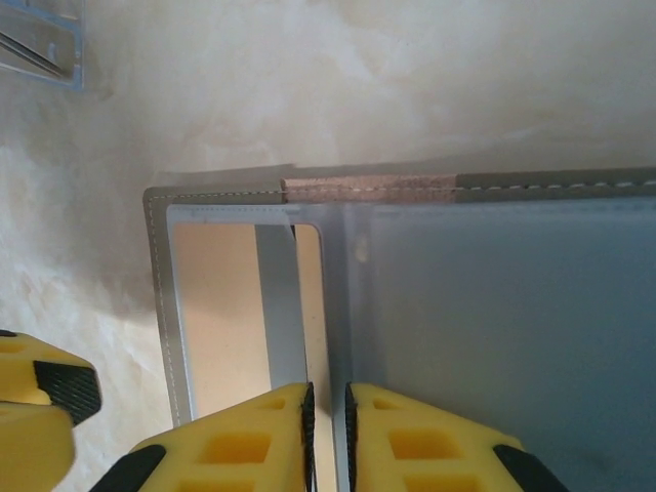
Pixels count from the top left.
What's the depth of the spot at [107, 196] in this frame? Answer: 15.6 centimeters
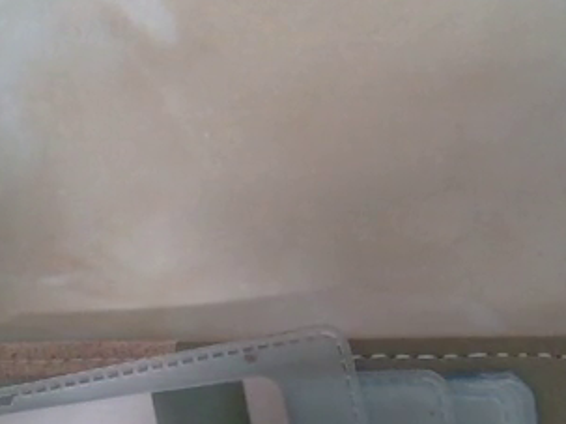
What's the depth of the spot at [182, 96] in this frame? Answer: 10.2 centimeters
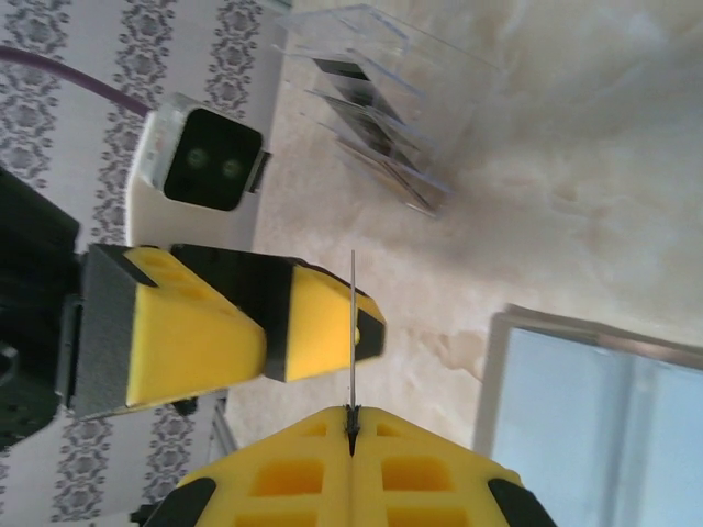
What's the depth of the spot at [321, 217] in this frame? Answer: 47.8 centimeters
